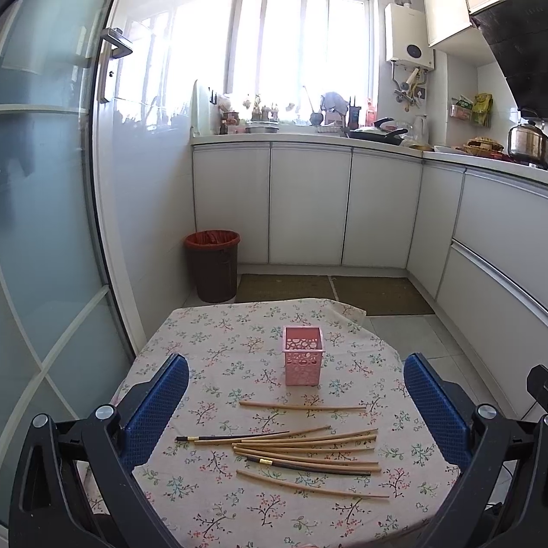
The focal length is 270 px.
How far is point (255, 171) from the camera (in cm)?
122.8
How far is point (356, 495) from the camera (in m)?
0.300
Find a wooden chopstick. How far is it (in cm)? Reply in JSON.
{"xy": [238, 450], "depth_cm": 36.6}
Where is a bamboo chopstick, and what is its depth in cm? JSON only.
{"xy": [238, 471], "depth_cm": 33.2}
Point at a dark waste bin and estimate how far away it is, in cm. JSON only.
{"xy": [212, 251], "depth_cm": 110.7}
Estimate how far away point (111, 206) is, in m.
0.438
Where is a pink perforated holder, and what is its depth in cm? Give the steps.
Position in the image: (303, 342)
Opposite edges: (303, 326), (303, 385)
Size in the image = 385 - 326 = 59 px
Physical size ≈ 12.1 cm
Depth = focal length · physical size / size in the image = 270 · 12.1 / 59 = 55.4 cm
